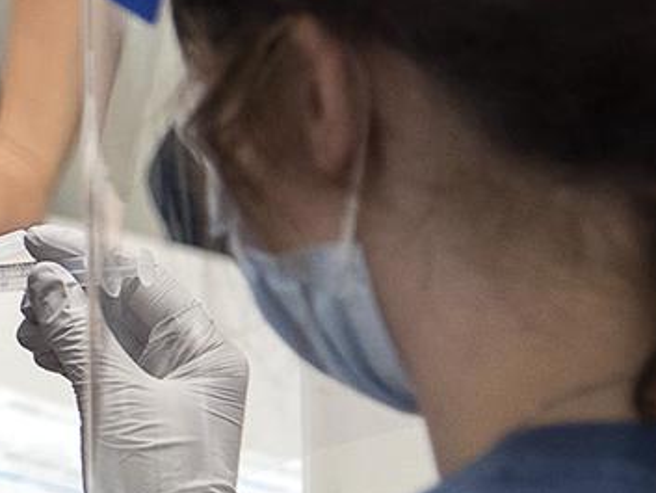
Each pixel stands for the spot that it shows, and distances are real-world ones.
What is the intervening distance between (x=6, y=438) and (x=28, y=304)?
62 centimetres

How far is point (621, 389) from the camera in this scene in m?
0.77

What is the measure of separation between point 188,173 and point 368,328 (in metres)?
0.11

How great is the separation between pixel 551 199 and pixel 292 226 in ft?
0.38

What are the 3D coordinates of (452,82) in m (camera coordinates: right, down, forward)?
(0.05, -0.06, 0.75)

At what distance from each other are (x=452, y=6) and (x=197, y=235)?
0.65 ft

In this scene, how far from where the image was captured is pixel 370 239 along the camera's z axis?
805mm

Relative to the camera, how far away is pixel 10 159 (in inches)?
84.3

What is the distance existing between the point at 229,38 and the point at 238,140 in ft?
0.14

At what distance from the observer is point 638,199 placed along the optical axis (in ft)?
2.48

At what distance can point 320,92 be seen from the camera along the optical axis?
0.77 m

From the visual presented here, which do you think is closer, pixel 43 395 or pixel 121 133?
pixel 121 133

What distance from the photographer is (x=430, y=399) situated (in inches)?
32.3

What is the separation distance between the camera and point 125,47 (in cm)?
85

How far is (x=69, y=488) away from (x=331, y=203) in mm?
916

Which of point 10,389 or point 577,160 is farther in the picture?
point 10,389

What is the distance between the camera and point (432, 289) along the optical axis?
79cm

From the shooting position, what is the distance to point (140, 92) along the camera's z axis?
33.5 inches

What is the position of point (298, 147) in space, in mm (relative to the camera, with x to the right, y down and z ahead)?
(-12, -41, 792)

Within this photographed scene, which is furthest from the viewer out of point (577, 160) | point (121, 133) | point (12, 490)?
point (12, 490)

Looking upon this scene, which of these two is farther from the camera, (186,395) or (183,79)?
(186,395)

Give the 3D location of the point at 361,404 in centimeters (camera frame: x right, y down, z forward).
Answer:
(2, 7, 91)

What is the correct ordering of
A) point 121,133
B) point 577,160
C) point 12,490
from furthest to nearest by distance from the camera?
point 12,490 → point 121,133 → point 577,160
